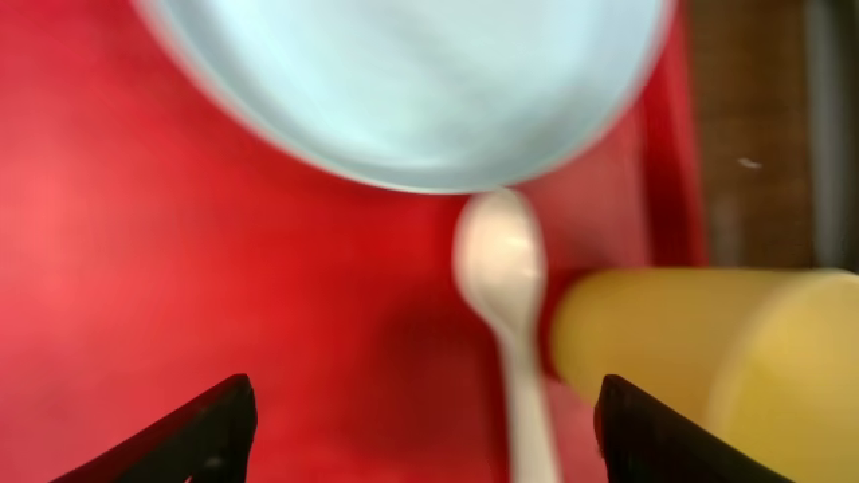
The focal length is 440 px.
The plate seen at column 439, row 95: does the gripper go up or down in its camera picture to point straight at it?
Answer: Up
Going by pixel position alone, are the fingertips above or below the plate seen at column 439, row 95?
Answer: Below
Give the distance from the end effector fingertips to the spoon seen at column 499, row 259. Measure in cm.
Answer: 7.9 centimetres
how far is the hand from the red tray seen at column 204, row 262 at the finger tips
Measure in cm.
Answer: 9.1 centimetres
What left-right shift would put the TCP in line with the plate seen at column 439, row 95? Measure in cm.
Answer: 0.4 centimetres right
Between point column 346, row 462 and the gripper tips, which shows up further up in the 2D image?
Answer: The gripper tips
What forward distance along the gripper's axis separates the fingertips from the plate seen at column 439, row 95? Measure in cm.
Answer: 9.6 centimetres
